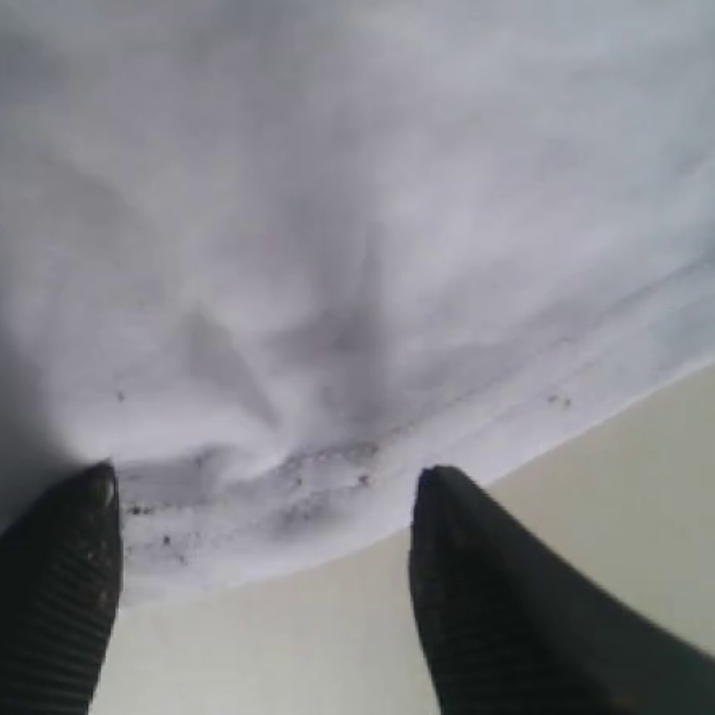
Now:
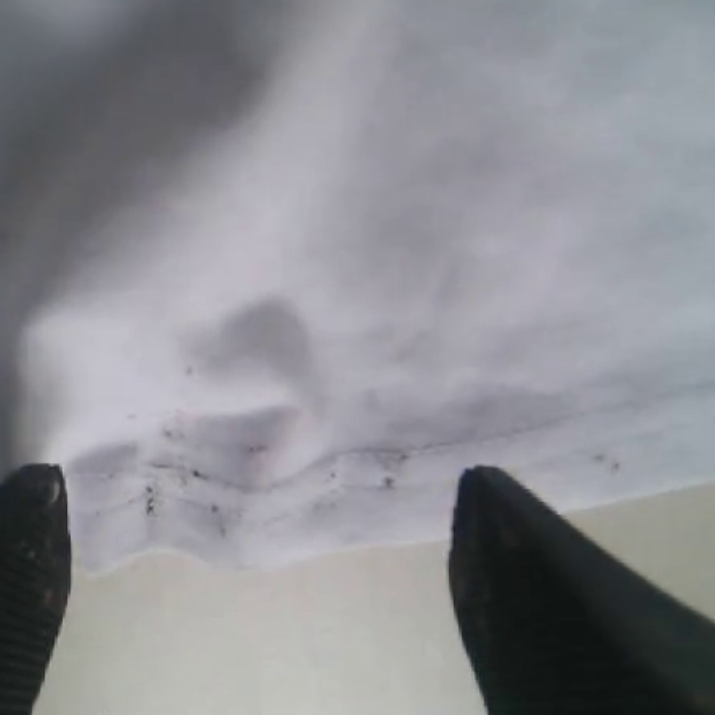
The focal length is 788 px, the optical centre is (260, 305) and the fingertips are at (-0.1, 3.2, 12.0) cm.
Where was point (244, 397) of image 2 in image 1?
[183, 415]
